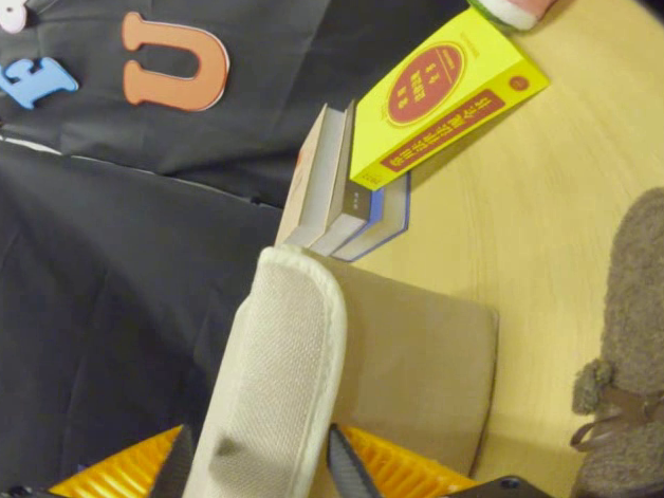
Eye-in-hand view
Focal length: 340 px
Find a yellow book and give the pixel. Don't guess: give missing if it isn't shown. [441, 96]
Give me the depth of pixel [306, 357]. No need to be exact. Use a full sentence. The distance from the camera to pixel [306, 357] comes out to 13 cm.
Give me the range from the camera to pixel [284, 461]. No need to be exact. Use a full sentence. Pixel [284, 461] has a depth from the camera of 10 cm.
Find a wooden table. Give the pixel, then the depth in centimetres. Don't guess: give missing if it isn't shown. [552, 207], 21 cm
